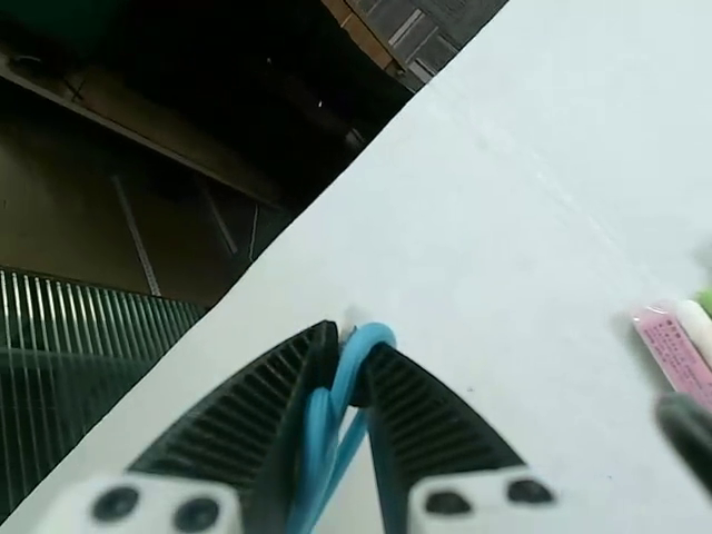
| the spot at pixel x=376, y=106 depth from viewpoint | 1.35 metres. |
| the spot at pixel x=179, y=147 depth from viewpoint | 1.32 metres. |
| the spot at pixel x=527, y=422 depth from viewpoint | 0.28 metres. |
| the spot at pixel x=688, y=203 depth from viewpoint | 0.26 metres. |
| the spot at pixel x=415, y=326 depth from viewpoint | 0.33 metres. |
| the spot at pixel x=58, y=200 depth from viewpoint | 1.44 metres. |
